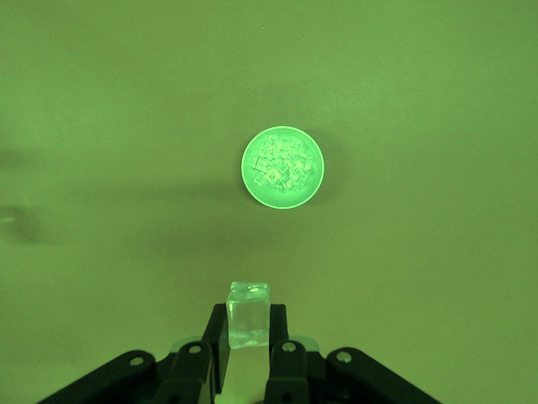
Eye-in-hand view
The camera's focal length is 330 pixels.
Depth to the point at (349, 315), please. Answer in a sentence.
The point at (349, 315) is at a depth of 63.4 centimeters.

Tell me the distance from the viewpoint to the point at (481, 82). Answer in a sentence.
The range from the camera to the point at (481, 82) is 52.4 centimeters.

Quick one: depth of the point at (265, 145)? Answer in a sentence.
From the viewpoint of this photo, the point at (265, 145) is 56.1 centimeters away.

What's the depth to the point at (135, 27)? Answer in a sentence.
Relative to the camera, the point at (135, 27) sits at a depth of 55.3 centimeters.

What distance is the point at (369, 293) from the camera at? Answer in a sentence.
The camera is separated from the point at (369, 293) by 62.0 centimeters.

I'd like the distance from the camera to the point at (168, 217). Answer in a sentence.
By my estimate, the point at (168, 217) is 62.2 centimeters from the camera.

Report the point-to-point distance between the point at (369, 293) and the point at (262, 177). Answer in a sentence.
Between the point at (369, 293) and the point at (262, 177), the distance is 30.2 centimeters.

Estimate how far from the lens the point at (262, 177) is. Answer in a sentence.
Seen from the camera, the point at (262, 177) lies at a depth of 57.1 centimeters.

